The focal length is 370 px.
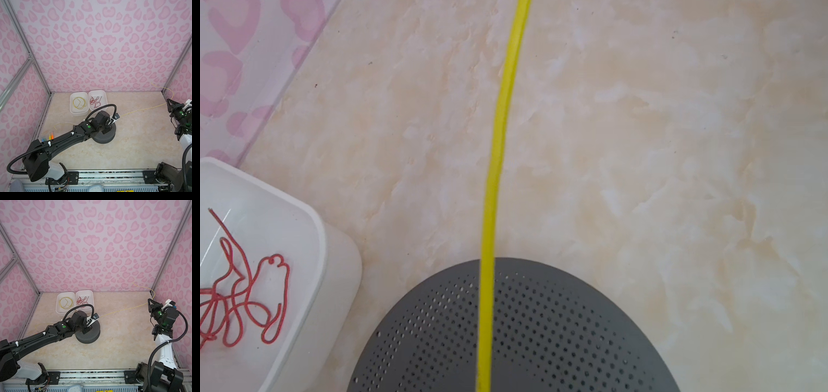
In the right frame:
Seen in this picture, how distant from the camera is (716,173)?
270 millimetres

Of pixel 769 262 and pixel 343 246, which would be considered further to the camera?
pixel 343 246

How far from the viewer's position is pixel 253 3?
42.4 centimetres

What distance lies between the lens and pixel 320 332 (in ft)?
0.900

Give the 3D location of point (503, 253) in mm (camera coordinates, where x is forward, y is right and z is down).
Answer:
(291, -11, 44)

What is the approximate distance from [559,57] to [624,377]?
25.6cm

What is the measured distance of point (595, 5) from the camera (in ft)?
1.151

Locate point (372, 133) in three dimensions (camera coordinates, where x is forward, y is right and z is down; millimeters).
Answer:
(379, -152, -61)

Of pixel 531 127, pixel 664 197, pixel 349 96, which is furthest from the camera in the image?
pixel 349 96

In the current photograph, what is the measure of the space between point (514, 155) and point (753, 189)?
0.171 meters

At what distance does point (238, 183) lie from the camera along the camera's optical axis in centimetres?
35.7

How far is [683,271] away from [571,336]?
0.103m

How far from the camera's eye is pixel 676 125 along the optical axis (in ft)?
0.952

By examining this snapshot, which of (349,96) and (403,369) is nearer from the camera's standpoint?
(403,369)

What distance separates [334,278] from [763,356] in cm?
29.5

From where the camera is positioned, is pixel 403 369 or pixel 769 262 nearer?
pixel 403 369

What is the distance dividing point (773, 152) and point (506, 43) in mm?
235

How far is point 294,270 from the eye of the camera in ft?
1.114

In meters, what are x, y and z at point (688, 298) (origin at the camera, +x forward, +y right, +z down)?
(0.246, 0.111, 0.063)

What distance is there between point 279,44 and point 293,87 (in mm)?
67

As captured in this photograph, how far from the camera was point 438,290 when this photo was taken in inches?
8.81

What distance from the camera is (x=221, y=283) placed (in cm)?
36.1

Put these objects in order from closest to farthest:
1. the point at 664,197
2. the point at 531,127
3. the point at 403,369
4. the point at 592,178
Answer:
the point at 403,369
the point at 664,197
the point at 592,178
the point at 531,127
